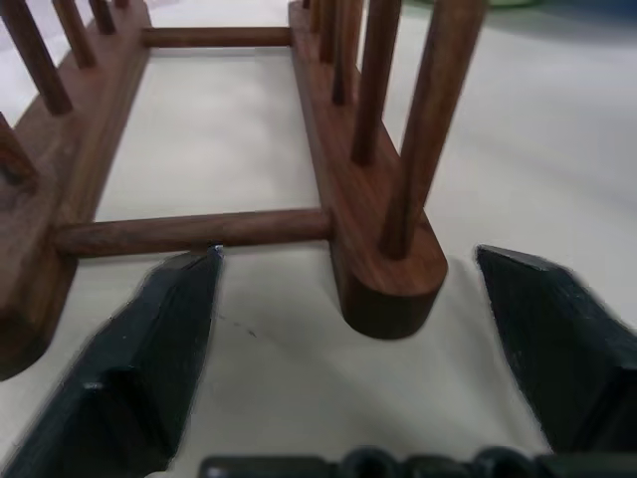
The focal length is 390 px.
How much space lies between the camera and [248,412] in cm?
8.7

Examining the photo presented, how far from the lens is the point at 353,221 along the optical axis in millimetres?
100

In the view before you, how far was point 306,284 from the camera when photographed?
0.369 feet

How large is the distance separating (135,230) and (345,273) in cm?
5.8

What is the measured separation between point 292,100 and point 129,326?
0.145 m

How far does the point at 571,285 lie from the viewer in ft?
0.240

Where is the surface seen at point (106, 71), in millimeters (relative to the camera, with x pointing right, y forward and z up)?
(-85, 156, 69)

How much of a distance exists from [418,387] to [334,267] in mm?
38

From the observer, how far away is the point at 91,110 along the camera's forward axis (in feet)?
0.449

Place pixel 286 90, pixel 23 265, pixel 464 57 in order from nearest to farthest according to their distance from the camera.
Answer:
pixel 464 57
pixel 23 265
pixel 286 90

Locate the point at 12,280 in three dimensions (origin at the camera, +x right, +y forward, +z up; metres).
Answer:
(-0.069, 0.088, -0.009)

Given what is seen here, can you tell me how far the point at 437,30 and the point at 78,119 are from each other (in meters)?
0.123

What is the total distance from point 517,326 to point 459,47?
0.057 meters

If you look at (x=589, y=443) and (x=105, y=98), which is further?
(x=105, y=98)

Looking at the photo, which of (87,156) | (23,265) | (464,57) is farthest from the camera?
(87,156)

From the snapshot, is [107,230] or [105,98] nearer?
[107,230]

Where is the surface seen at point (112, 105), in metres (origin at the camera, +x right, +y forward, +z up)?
(-0.079, 0.149, 0.052)

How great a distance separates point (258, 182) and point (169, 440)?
93 mm

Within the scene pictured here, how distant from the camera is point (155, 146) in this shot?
0.516 feet

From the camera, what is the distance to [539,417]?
0.076m

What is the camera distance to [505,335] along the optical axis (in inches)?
3.42

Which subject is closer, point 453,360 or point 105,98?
point 453,360

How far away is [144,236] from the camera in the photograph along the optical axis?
105mm
